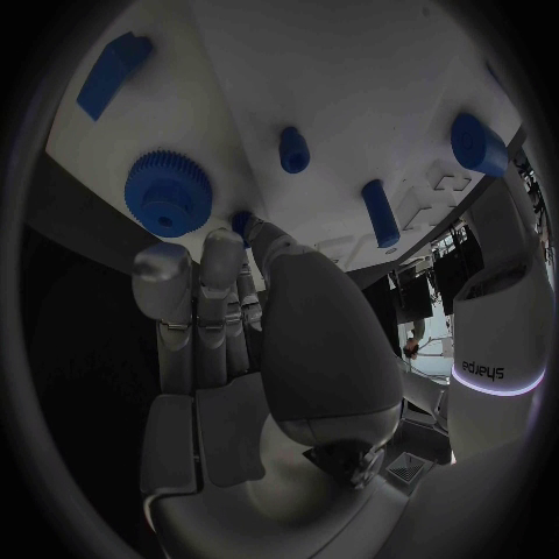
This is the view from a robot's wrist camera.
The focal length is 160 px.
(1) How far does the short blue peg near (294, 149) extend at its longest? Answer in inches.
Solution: 0.7
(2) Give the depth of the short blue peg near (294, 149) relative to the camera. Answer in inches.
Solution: 2.2
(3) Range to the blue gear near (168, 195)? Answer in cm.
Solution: 7.2
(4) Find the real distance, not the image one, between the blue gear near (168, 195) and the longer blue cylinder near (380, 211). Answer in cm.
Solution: 13.0
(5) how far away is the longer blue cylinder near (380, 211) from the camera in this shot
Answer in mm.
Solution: 85
